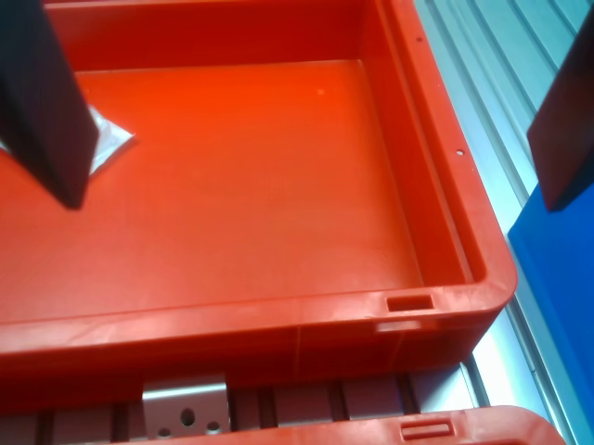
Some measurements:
Question: How far from the spot at (215,222) is the spot at (26,231)? In cm, please. Round it. Return JSON.
Answer: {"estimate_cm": 12}

Question: Can you estimate how far the spot at (510,294) is from the spot at (397,304)? In cm, please. Round it. Return JSON.
Answer: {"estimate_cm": 6}

Question: Range to the spot at (549,73)? In cm, please. Round it. Return JSON.
Answer: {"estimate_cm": 49}

